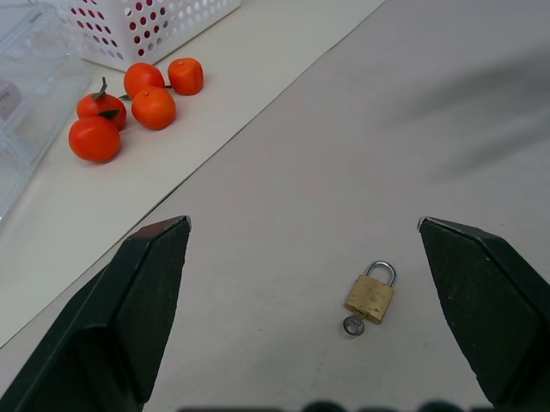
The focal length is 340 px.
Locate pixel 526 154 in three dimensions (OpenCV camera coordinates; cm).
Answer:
(20.0, -4.2, 26.5)

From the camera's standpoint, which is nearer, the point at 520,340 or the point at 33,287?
the point at 520,340

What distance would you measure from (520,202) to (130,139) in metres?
0.326

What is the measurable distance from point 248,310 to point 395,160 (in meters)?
0.166

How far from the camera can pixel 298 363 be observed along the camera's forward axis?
0.597 ft

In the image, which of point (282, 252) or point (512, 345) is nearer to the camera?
point (512, 345)

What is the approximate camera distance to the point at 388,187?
0.838 ft

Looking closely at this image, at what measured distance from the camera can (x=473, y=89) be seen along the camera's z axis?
323 millimetres

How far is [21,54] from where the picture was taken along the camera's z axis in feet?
0.924

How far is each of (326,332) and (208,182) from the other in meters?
0.150

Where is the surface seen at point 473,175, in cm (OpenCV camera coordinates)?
(15.2, -2.4, 25.6)

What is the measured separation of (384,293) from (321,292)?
3.7 centimetres

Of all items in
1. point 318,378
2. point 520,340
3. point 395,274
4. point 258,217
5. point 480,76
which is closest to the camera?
point 520,340

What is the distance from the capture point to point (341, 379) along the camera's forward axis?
17.5 cm

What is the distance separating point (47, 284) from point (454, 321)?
24.5 cm

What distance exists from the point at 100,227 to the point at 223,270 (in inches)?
4.21

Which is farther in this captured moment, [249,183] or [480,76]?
[480,76]

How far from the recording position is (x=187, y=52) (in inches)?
16.60

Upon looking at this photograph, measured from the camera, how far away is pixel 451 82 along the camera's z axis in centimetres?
33.3

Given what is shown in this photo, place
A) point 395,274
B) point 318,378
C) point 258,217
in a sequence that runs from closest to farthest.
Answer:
1. point 318,378
2. point 395,274
3. point 258,217

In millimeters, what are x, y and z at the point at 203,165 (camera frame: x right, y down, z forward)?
(-61, -36, 289)

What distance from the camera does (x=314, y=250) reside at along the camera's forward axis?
0.744 feet

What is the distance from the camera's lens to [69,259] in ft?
0.783
